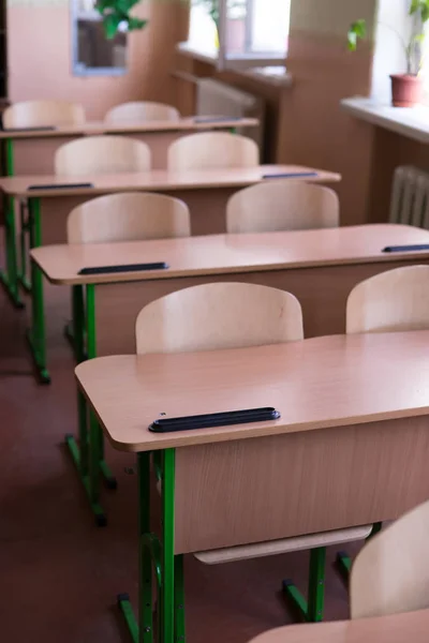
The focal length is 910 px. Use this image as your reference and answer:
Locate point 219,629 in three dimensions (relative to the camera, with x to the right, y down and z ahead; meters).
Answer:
(0.01, 0.82, 2.42)

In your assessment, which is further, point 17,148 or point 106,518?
point 17,148

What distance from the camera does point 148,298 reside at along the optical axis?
3051 mm

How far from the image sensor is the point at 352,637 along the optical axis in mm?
1325

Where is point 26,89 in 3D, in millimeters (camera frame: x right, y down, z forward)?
(-1478, -1823, 7156)

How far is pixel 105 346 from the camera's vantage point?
3.00 meters

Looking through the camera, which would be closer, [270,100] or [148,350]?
[148,350]

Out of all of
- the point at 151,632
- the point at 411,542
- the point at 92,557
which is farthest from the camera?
the point at 92,557

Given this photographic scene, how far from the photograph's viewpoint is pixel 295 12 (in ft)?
18.3

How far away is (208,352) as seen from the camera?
7.67 feet

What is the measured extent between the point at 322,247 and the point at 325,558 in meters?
1.23

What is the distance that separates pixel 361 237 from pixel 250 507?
67.7 inches

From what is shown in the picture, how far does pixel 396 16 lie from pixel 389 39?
116mm

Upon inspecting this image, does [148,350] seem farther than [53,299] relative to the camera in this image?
No

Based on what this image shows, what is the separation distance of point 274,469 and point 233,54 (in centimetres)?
422

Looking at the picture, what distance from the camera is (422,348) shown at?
2400 mm

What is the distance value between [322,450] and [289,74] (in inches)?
161

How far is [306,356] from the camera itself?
232cm

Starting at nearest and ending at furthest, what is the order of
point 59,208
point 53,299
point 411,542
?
point 411,542
point 59,208
point 53,299

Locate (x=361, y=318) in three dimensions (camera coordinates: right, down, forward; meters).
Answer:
(0.41, -0.01, 2.51)

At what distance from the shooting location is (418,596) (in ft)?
4.61

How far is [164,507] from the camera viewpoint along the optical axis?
1900mm

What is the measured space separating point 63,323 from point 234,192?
1089 mm
